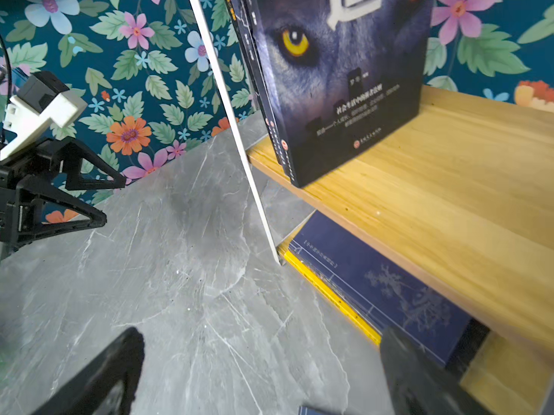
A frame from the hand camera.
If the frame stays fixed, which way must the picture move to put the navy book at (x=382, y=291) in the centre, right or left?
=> left
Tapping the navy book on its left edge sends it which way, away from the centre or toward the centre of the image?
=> away from the centre
